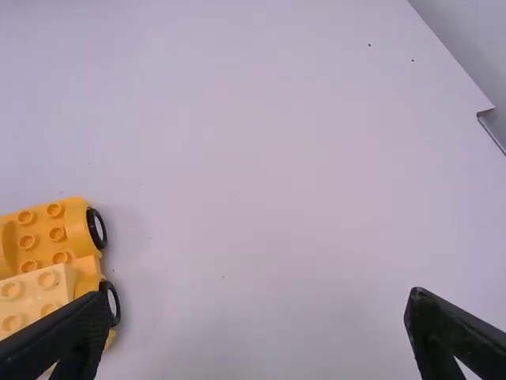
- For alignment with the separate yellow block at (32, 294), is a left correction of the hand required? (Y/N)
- Y
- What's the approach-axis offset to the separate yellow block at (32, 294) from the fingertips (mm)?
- 45 millimeters
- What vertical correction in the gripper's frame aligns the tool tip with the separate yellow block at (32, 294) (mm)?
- down by 39 millimeters
